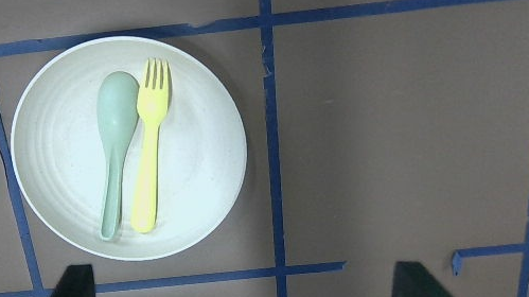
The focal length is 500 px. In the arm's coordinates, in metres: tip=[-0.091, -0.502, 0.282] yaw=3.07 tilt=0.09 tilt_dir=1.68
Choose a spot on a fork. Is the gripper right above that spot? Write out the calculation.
Fork: at (148, 157)
Where the gripper would land: (221, 106)
Error right in the picture: about -0.064 m
Error up in the picture: about -0.045 m
Picture right, in the arm's axes = (cos(yaw), sin(yaw)) = (cos(3.07), sin(3.07)) = (-0.997, 0.072)
Picture up, in the arm's axes = (-sin(yaw), cos(yaw)) = (-0.072, -0.997)
Move = error right * picture right + error up * picture up = -0.064 * (-0.997, 0.072) + (-0.045) * (-0.072, -0.997) = (0.067, 0.040) m
Goal = tip + move = (-0.091, -0.502) + (0.067, 0.040) = (-0.024, -0.462) m
Distance to move = sqrt(0.067^2 + 0.040^2) = 0.078 m
Lined up (within 0.02 m)? 0.078 >= 0.02, so no
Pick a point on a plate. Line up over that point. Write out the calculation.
Plate: at (200, 172)
Where the gripper would land: (221, 106)
Error right in the picture: about -0.020 m
Error up in the picture: about -0.063 m
Picture right, in the arm's axes = (cos(yaw), sin(yaw)) = (cos(3.07), sin(3.07)) = (-0.997, 0.072)
Picture up, in the arm's axes = (-sin(yaw), cos(yaw)) = (-0.072, -0.997)
Move = error right * picture right + error up * picture up = -0.020 * (-0.997, 0.072) + (-0.063) * (-0.072, -0.997) = (0.024, 0.061) m
Goal = tip + move = (-0.091, -0.502) + (0.024, 0.061) = (-0.067, -0.441) m
Distance to move = sqrt(0.024^2 + 0.061^2) = 0.066 m
Lined up already (within 0.02 m)? 0.066 >= 0.02, so no
